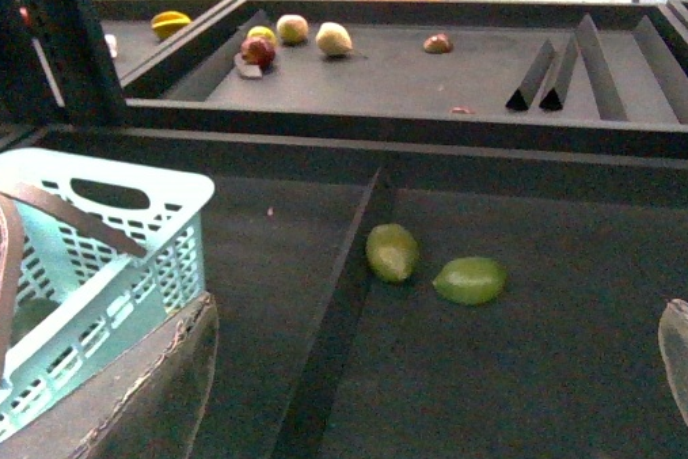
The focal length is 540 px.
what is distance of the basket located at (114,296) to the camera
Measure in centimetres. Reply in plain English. Roughly 44.3 centimetres.
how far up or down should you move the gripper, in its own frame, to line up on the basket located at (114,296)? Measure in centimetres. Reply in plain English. The gripper should go 22.5 centimetres down.
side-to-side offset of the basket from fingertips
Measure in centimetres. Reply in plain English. Probably 24.0 centimetres to the left.
